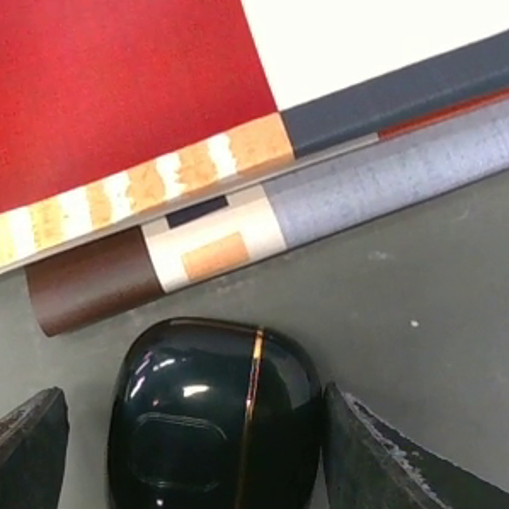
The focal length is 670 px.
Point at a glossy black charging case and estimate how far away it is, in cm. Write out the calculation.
Pixel: (217, 428)
Edge pixels: (111, 426), (317, 464)
Apparent size = √((317 - 111)² + (464 - 426)²) = 209 px
Real size ≈ 4.3 cm
Distance from the camera = focal length · real size / apparent size = 670 · 4.3 / 209 = 13.8 cm
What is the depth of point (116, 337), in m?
0.16
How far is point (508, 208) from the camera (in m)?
0.15
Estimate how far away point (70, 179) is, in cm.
14.8
